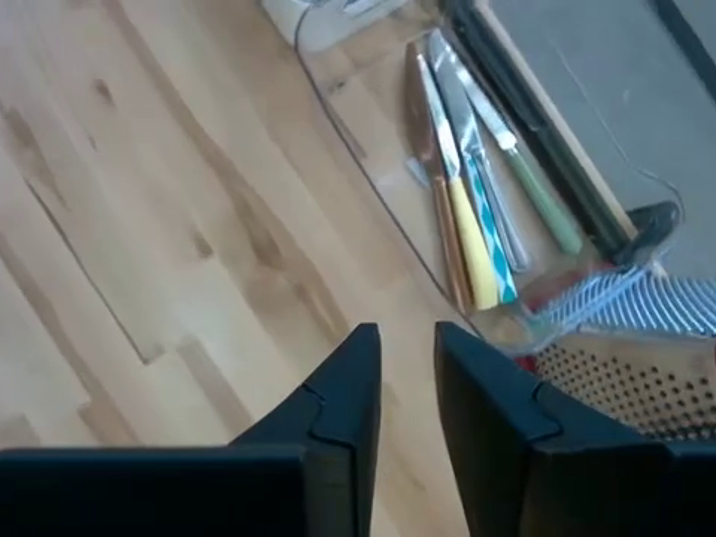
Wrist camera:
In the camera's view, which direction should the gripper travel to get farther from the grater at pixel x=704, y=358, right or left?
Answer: left
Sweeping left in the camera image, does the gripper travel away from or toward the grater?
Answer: away from
